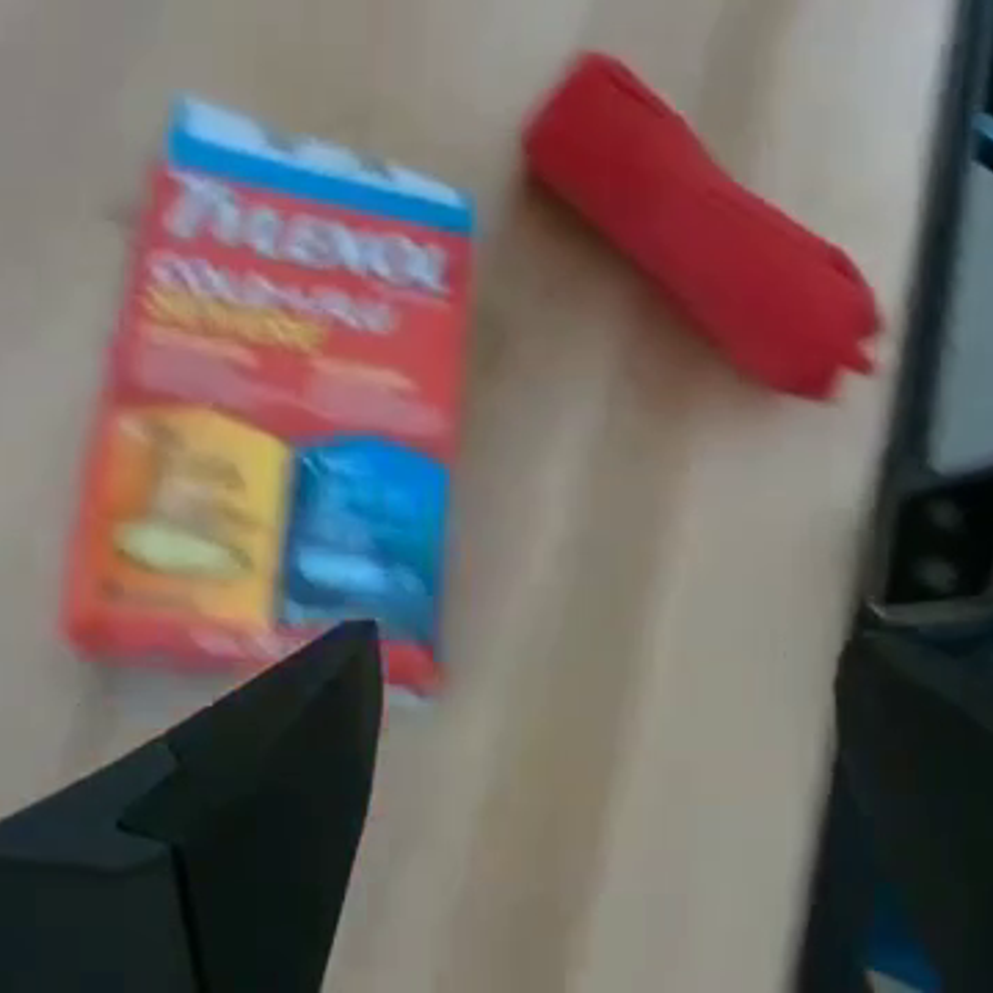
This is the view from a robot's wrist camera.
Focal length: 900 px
If you ran np.flipud on the photo, which side would the tube @ column 701, row 227 appear on, left or right?
Right

To approach the tube @ column 701, row 227, should a gripper at the image's centre head right or left in the picture?
Right

